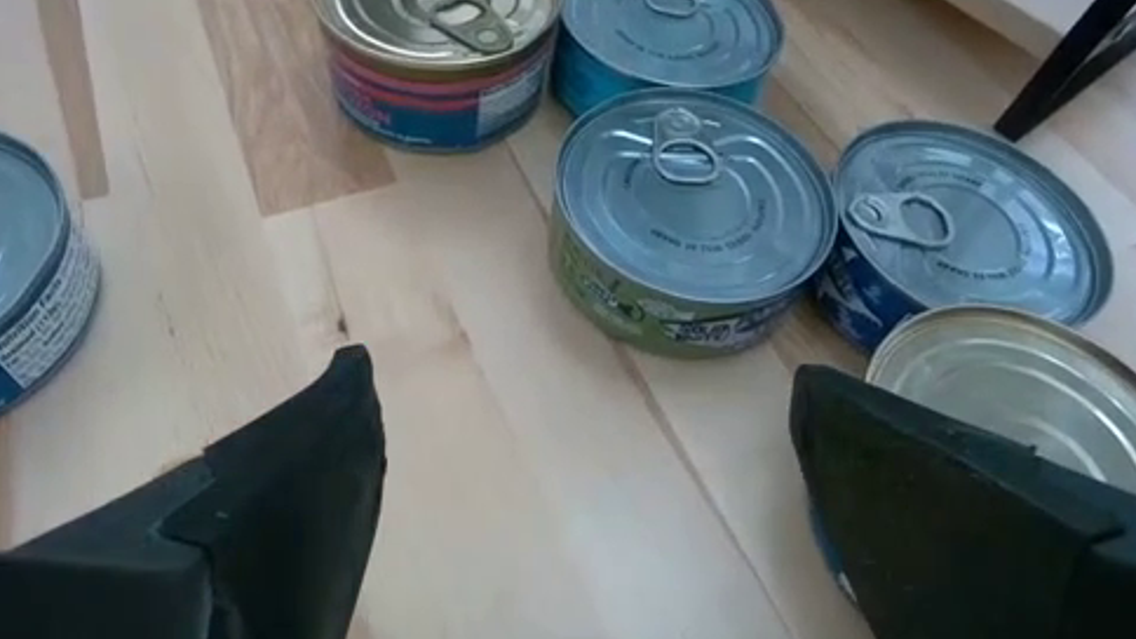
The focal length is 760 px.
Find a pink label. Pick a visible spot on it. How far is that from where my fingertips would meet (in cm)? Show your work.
Where the fingertips would meet: pixel (604, 390), depth ≈ 10.9 cm
Pink label: pixel (435, 104), depth ≈ 25.0 cm
Forward = object depth - fingertip depth = 25.0 - 10.9 = 14.1 cm
Right of the fingertips ≈ -4.2 cm
Down from the fingertips ≈ -7.0 cm
Straight-line distance = √(forward² + right² + down²) = √(14.1² + (-4.2)² + (-7.0)²) = 16.3 cm
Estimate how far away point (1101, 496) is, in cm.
6.5
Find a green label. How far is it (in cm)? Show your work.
Location: (648, 315)
Opposite edges: (553, 262), (762, 338)
Size in the image = √((762 - 553)² + (338 - 262)²) = 222 px
Actual size ≈ 6.6 cm
Distance = focal length · actual size / size in the image = 760 · 6.6 / 222 = 22.6 cm
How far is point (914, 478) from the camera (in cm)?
8.1
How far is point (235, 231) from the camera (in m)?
0.243
